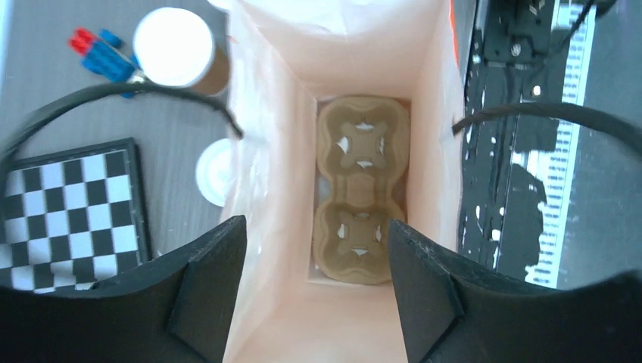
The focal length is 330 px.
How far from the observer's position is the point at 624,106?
1.212 feet

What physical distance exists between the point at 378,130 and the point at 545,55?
21.7 centimetres

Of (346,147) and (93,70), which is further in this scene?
(93,70)

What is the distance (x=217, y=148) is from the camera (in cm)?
44.0

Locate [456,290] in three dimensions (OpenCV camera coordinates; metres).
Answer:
(0.031, 0.024, 0.074)

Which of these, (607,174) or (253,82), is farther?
(607,174)

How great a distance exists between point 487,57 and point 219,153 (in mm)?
361

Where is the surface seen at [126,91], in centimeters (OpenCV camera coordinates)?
(-28.2, -13.3, 47.0)

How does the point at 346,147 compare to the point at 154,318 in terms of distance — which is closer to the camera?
the point at 154,318

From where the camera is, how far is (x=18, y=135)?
1.676 ft

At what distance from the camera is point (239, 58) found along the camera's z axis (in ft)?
0.608

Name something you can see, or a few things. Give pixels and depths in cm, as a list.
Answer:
- tan pulp cup tray (362, 201): 38.6 cm

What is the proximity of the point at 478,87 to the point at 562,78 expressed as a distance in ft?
0.305

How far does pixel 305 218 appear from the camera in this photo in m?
0.375

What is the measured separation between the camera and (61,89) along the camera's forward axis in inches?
19.68

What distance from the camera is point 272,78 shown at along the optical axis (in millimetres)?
234

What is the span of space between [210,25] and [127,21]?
13.4 centimetres

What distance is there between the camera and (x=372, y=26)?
0.648 ft
